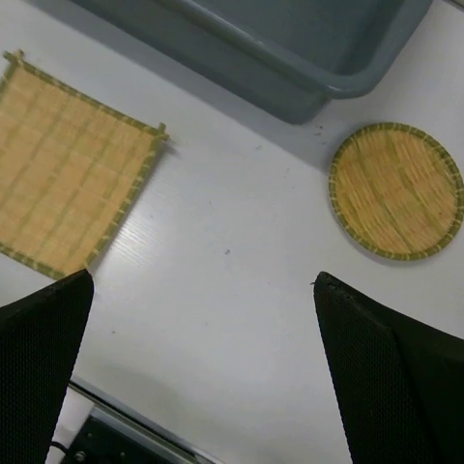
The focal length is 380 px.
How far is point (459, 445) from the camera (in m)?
0.063
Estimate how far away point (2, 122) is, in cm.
45.3
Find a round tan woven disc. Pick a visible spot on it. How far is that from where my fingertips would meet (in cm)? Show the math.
Where the fingertips would meet: at (202, 278), depth: about 14.9 cm
Round tan woven disc: at (396, 188), depth: about 48.2 cm
Ahead = object depth - fingertip depth = 48.2 - 14.9 = 33.3 cm
Right of the fingertips: about 23.5 cm
Down from the fingertips: about -7.2 cm
Straight-line distance = sqrt(ahead^2 + right^2 + down^2) = sqrt(33.3^2 + 23.5^2 + (-7.2)^2) = 41.4 cm
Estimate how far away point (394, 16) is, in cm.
36.9
